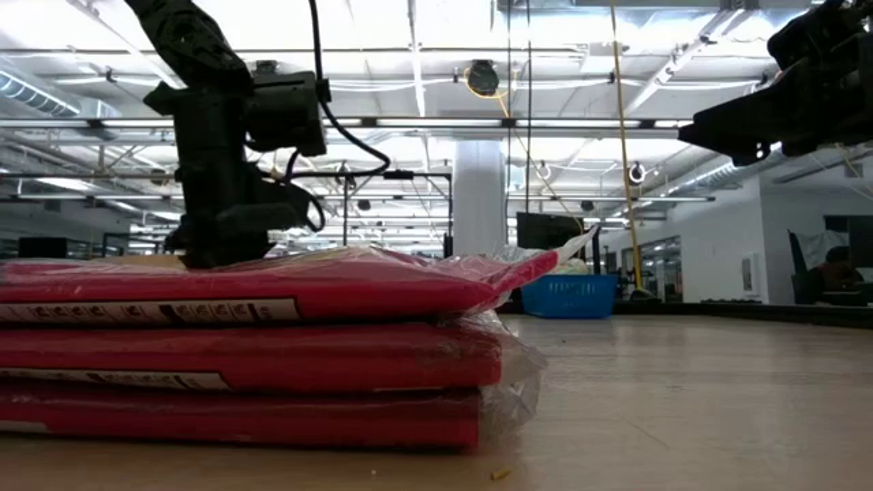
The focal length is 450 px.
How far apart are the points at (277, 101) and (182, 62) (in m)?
0.089
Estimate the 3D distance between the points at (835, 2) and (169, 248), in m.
0.616
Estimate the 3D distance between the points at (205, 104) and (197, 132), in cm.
2.6
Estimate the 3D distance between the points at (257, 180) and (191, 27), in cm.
13.7
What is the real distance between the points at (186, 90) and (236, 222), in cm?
14.9
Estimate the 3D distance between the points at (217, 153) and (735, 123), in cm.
43.5
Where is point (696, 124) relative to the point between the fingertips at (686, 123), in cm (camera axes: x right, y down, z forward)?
1.8, -0.3, 1.6
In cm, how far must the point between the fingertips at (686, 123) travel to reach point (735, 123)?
4.1
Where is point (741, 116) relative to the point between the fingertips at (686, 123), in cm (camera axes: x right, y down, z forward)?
2.4, 0.4, -3.6
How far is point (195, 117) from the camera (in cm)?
38.3
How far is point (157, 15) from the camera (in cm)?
38.6
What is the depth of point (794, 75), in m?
0.342
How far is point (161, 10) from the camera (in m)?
0.387
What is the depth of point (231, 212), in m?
0.327
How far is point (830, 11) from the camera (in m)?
0.348
